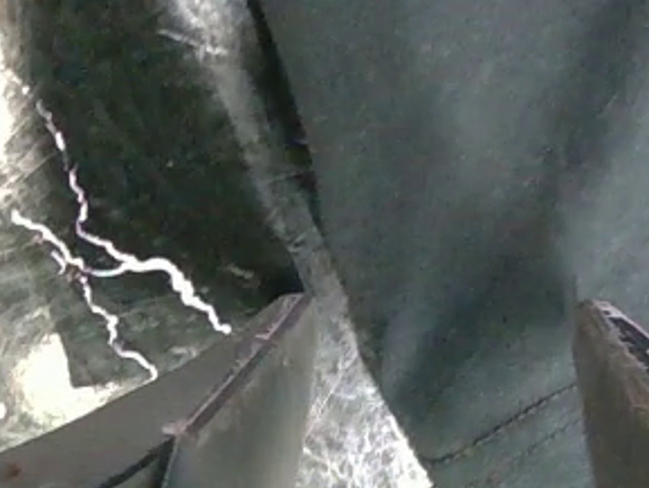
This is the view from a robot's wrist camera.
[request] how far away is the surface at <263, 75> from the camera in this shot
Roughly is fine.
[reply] 137 millimeters.
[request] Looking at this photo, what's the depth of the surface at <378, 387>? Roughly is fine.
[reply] 163 millimeters.
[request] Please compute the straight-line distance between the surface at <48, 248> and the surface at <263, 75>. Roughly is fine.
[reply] 42 millimeters.
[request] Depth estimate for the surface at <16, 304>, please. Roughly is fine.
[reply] 144 millimeters.
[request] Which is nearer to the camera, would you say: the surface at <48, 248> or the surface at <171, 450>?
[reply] The surface at <171, 450>.
